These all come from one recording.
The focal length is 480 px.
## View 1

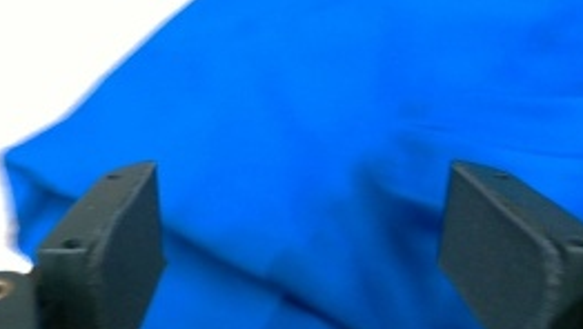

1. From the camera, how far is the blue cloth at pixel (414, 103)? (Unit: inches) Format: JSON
{"estimate_in": 6.8}
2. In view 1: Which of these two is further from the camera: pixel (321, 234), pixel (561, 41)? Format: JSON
{"estimate": "pixel (561, 41)"}
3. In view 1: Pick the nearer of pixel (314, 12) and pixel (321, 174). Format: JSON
{"estimate": "pixel (321, 174)"}
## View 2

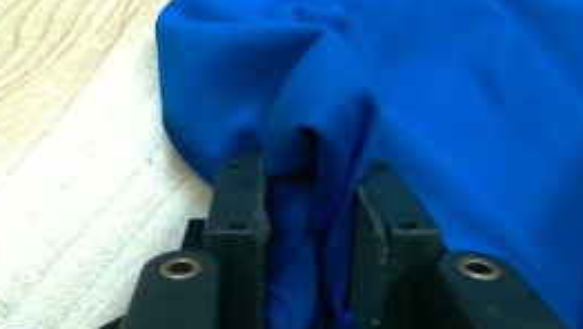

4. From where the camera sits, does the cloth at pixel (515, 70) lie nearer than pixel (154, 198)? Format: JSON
{"estimate": false}
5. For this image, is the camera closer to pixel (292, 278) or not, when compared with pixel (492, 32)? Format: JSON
{"estimate": true}
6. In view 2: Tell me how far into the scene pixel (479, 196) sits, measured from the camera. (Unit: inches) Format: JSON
{"estimate_in": 4.4}
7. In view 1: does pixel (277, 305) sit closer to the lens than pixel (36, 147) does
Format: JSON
{"estimate": true}
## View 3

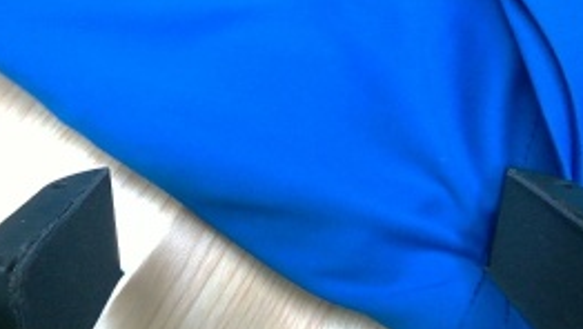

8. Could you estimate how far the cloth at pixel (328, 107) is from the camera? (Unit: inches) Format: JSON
{"estimate_in": 4.0}
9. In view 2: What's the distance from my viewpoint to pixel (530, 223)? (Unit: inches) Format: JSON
{"estimate_in": 4.4}
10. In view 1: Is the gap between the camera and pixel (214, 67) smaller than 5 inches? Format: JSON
{"estimate": false}
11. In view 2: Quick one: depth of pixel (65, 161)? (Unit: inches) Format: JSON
{"estimate_in": 4.5}
